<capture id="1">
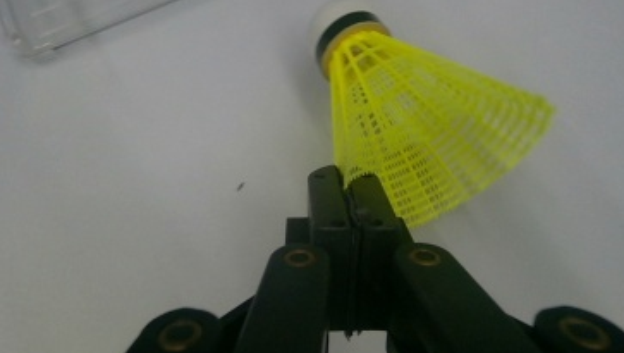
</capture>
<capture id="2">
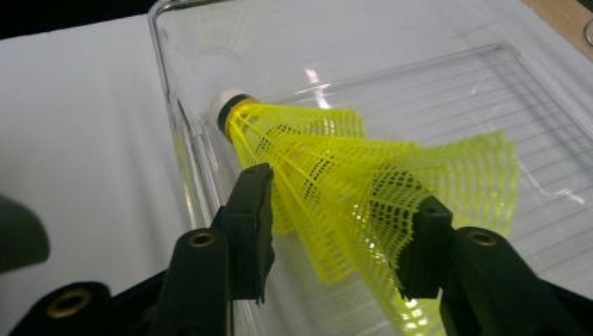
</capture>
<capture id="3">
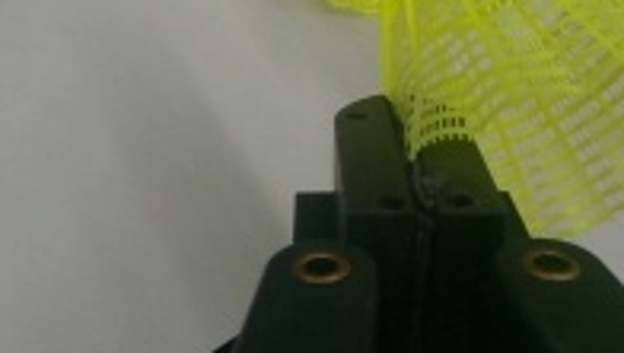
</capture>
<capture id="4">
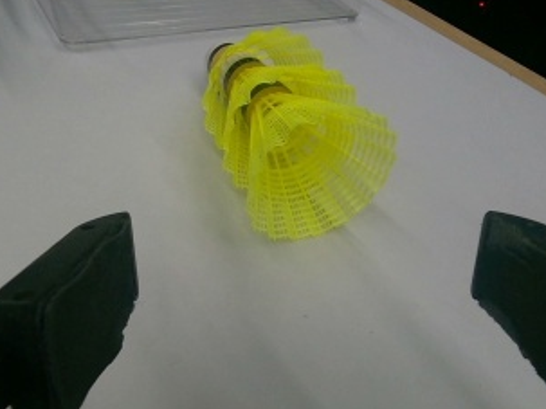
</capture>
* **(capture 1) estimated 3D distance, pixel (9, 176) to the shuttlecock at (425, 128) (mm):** 154
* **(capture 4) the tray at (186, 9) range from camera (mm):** 303
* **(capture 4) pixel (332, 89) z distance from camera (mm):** 169
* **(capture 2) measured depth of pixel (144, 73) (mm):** 202
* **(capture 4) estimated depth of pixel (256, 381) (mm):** 132
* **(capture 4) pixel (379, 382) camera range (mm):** 139
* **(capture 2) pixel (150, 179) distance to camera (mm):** 168
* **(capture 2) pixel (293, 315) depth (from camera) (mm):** 143
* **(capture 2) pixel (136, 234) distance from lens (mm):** 155
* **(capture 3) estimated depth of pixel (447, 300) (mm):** 79
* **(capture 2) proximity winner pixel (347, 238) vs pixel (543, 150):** pixel (347, 238)
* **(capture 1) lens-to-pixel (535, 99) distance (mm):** 148
